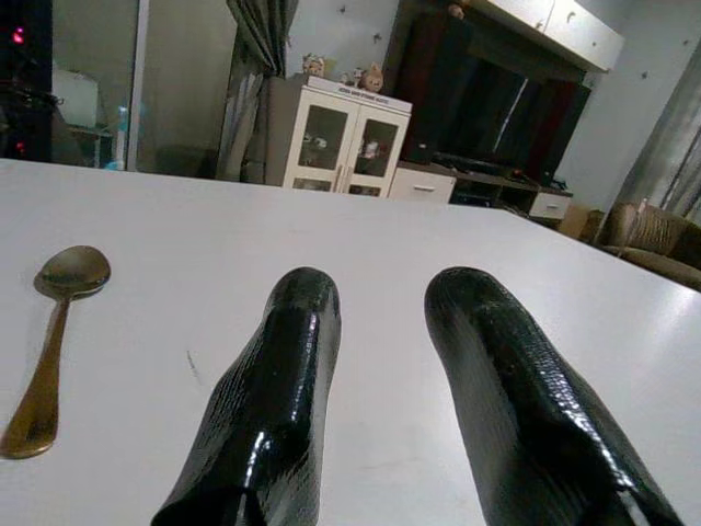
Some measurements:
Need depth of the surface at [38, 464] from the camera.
17.6 centimeters.

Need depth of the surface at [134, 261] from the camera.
34.7 centimeters.

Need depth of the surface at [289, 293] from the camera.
8.9 centimeters.

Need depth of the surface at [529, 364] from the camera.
6.7 centimeters.

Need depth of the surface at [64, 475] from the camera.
17.4 centimeters.

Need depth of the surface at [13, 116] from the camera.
87.8 centimeters.

